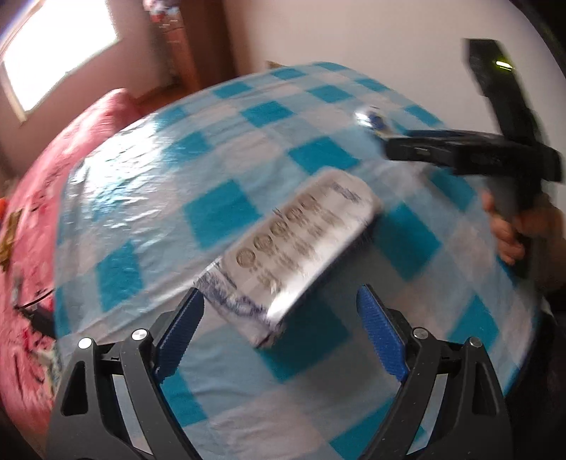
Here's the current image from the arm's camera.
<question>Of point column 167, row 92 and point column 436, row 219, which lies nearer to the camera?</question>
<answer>Point column 436, row 219</answer>
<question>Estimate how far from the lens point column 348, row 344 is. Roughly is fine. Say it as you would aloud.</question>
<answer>One hundred twenty-three millimetres</answer>
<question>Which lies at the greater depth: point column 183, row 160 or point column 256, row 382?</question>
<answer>Point column 183, row 160</answer>
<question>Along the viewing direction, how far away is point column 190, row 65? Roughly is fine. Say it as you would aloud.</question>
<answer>One thousand eighty-seven millimetres</answer>
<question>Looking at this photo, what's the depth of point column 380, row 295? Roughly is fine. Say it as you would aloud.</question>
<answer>One hundred thirty-seven millimetres</answer>
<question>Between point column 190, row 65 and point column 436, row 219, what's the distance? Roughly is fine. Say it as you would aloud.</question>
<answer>One thousand six hundred fifty-six millimetres</answer>
